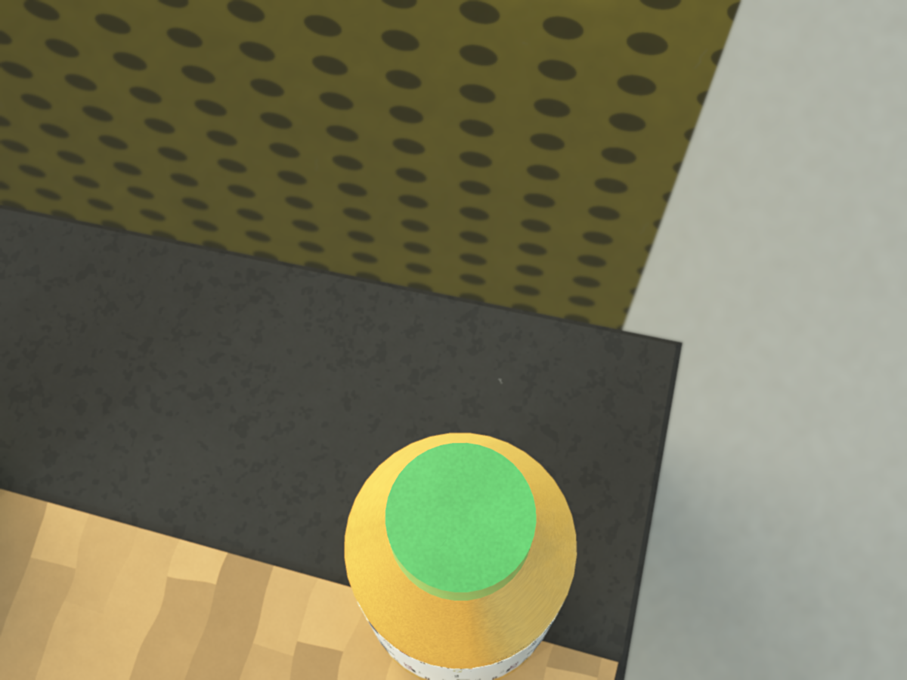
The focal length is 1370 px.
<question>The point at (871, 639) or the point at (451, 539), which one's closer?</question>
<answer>point at (451, 539)</answer>
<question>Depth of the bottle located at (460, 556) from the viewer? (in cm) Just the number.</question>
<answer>26.8</answer>
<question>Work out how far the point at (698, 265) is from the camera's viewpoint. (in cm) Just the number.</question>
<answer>129.1</answer>
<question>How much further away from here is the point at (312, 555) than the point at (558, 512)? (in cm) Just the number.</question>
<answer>8.7</answer>
